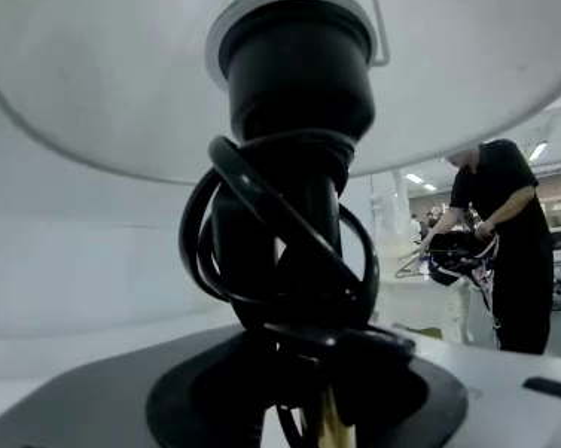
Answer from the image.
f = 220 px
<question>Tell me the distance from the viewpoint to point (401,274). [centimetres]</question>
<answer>100.4 cm</answer>
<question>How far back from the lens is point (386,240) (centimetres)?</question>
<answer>126.3 cm</answer>
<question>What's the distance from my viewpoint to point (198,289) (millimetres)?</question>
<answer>499 mm</answer>
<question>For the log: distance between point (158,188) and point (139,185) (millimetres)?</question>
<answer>42 mm</answer>
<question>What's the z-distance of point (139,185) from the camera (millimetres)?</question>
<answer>432 mm</answer>
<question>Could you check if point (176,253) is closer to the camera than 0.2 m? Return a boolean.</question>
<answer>false</answer>
